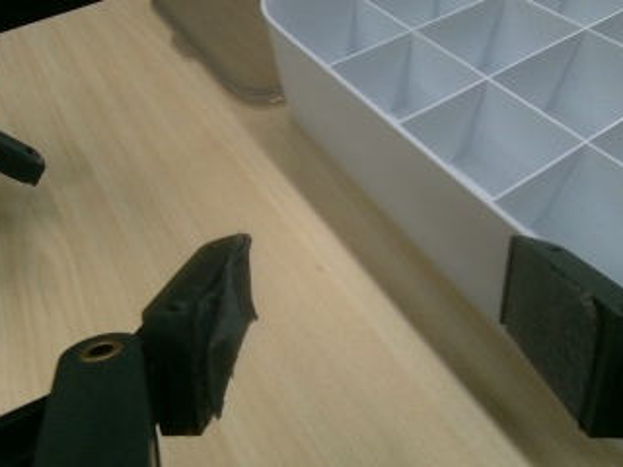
How much distance lies between the point at column 219, row 203 and the point at column 328, row 337, point to point in millimeters?
About 109 mm apart.
Give me the direct distance from the point at column 602, row 90 to the point at column 32, row 423. Give it in millimeters.
It's about 301 mm.
Which one is more distant from the lens: the point at column 501, row 339 or the point at column 32, row 423?
The point at column 501, row 339, by depth.
Between the point at column 328, row 337 and the point at column 400, row 92, which is further from where the shot was taken?
My answer is the point at column 400, row 92.
Between the point at column 219, row 203 and the point at column 55, row 51, which is nearer the lens?
Going with the point at column 219, row 203.
Where along the depth axis is the point at column 602, row 90, counting from the camera in millimeters?
Roughly 242 mm.
